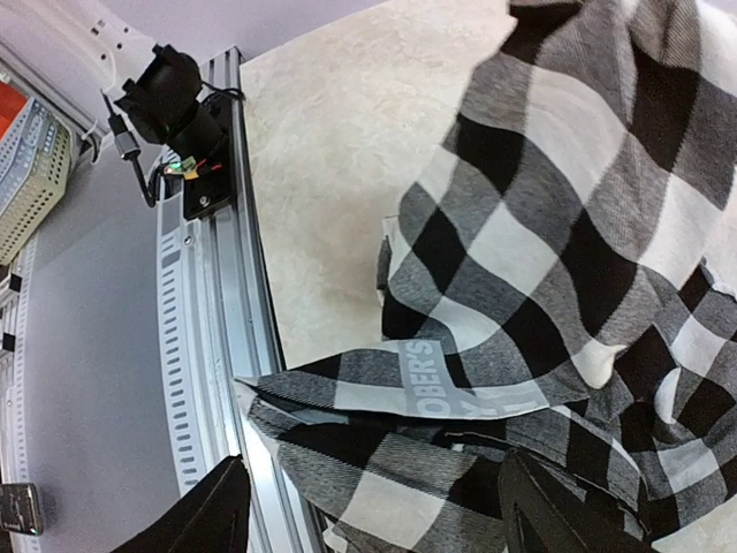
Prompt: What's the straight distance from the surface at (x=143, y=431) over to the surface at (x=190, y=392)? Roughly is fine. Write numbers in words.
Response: three inches

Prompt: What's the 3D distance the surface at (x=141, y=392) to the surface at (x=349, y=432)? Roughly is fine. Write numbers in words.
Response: twelve inches

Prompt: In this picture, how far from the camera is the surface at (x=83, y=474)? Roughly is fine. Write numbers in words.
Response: thirteen inches

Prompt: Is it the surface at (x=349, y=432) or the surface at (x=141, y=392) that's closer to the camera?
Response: the surface at (x=349, y=432)

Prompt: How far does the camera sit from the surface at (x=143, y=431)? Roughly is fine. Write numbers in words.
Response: thirteen inches

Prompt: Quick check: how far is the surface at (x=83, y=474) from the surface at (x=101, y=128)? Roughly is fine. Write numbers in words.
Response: twenty-two inches

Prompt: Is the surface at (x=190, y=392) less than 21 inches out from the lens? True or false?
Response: true

